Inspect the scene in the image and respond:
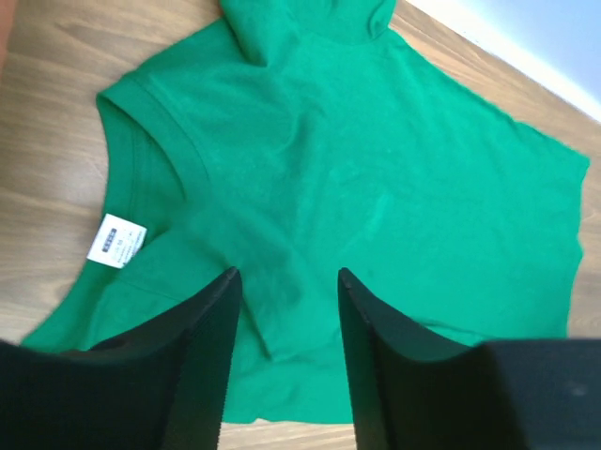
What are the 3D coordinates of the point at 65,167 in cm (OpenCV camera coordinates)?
(-15.2, -4.0, 23.3)

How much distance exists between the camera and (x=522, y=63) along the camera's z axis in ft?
1.45

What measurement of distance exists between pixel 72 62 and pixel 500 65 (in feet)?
1.42

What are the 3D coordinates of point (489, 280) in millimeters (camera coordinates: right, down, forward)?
(219, 60, 429)

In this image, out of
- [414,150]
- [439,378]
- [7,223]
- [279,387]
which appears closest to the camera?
[439,378]

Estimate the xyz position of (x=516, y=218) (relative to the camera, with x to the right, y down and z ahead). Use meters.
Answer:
(0.264, -0.013, 0.449)

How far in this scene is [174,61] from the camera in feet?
0.84

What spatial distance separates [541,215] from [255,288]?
1.306 feet

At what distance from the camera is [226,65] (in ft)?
0.89

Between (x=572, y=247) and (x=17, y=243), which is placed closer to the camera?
(x=17, y=243)

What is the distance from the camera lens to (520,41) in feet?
1.39

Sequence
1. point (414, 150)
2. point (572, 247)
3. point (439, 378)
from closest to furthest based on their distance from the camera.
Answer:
1. point (439, 378)
2. point (414, 150)
3. point (572, 247)

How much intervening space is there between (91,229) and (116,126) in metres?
0.07

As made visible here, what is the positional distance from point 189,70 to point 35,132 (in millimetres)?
105

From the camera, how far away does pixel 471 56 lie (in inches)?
15.86

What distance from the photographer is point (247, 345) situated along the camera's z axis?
0.29 metres

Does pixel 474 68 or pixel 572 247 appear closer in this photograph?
pixel 474 68

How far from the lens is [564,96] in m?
0.49

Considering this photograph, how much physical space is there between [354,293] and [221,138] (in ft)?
0.64

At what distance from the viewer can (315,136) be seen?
30.9 cm

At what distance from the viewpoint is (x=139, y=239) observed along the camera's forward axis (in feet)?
0.80

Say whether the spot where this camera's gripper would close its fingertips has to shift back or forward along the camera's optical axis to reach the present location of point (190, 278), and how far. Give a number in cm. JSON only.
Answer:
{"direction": "forward", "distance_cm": 11.4}

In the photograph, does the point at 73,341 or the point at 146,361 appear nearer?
the point at 146,361

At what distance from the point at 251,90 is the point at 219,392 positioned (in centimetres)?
23.1

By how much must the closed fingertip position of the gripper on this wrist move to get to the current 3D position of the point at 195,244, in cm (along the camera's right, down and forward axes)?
(-7.0, -0.8, 11.3)

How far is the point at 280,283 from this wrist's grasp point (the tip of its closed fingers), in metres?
0.15

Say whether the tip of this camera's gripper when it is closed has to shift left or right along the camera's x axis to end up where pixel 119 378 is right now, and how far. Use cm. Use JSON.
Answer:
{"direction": "left", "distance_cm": 2.0}
